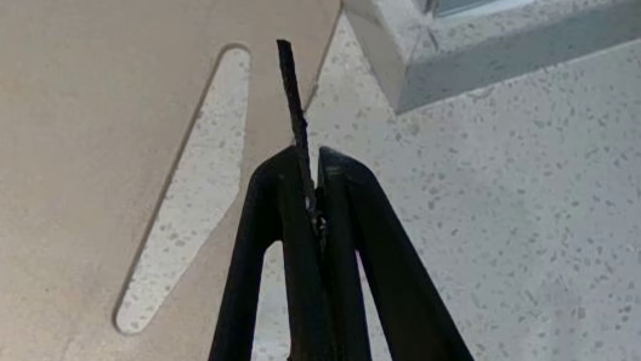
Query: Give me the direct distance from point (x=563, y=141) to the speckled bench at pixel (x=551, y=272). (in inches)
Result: About 2.5 inches.
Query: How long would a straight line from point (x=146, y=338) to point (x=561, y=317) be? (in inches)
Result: About 6.9 inches.
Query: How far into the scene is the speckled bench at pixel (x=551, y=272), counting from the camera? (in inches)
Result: About 13.7 inches.
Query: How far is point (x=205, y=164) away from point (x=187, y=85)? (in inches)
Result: About 1.7 inches.
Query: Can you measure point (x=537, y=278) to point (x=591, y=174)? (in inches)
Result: About 2.3 inches.
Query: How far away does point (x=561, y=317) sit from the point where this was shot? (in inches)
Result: About 13.4 inches.
